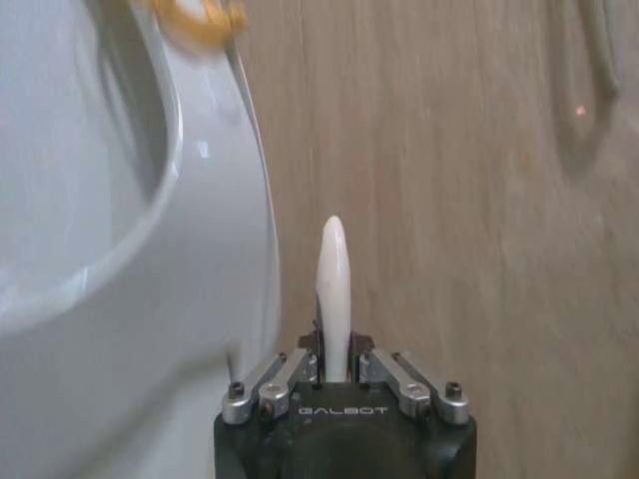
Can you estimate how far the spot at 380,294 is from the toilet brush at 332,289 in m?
They're about 0.31 meters apart.
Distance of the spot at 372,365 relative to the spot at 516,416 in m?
0.34 meters
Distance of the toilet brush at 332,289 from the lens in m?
I'd estimate 0.17 meters.
